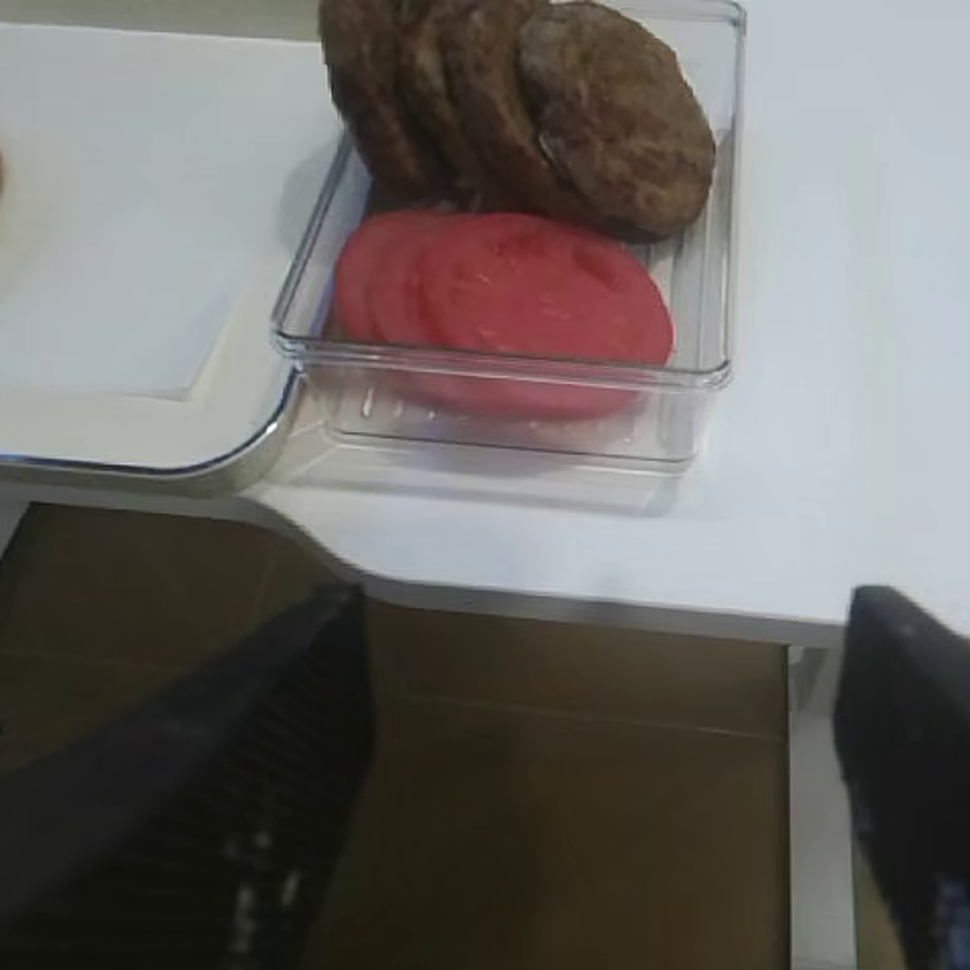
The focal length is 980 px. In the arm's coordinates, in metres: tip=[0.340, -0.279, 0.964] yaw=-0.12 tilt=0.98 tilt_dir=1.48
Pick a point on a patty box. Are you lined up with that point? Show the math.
Patty box: at (506, 435)
Going straight down, the gripper lands at: (622, 897)
Gap right in the image ≈ -0.037 m
Gap up in the image ≈ 0.135 m
Image right, in the arm's axes = (cos(yaw), sin(yaw)) = (cos(-0.12), sin(-0.12)) = (0.993, -0.120)
Image up, in the arm's axes = (-sin(yaw), cos(yaw)) = (0.120, 0.993)
Move = gap right × image right + gap up × image up = -0.037 × (0.993, -0.120) + 0.135 × (0.120, 0.993) = (-0.021, 0.138) m
Goal = tip + move = (0.340, -0.279) + (-0.021, 0.138) = (0.319, -0.141) m
Length of the move = √((-0.021)² + 0.138²) = 0.140 m
Lined up (within 0.02 m)? 0.140 ≥ 0.02, so no
